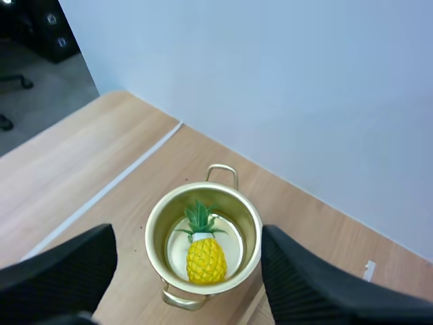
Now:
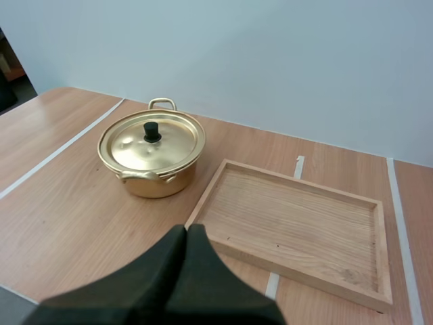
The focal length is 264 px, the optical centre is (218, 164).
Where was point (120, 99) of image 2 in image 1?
[178, 122]
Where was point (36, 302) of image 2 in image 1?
out of view
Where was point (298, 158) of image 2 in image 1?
[368, 264]
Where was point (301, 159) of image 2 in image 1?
[371, 267]
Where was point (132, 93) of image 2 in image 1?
[191, 120]
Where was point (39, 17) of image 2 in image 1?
[107, 21]
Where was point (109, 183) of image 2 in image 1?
hidden
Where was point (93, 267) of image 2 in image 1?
out of view
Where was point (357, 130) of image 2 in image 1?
out of view
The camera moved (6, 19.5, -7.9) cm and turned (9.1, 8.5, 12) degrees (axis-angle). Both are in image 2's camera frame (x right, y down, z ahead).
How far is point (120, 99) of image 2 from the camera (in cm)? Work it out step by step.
Same point in image 1: (178, 122)
Lens distortion: small
Corrected for the turn = (178, 122) rotated by (-9.1, -8.5, -12) degrees = (134, 177)
Parallax in y = 177 − 99 = 78 px
Pixels from centre = 177 − 164 = 13 px
Depth = (focal length × move down − pixels from centre × move ahead) / parallax = (264 × 19.5 − 13 × (-7.9)) / 78 = (5148 − (-102.7)) / 78 = 5250.7 / 78 = 67.3 cm
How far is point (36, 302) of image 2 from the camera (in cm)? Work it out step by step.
Same point in image 1: out of view, so can't triangulate
Depth by eye ≈ 30.9 cm
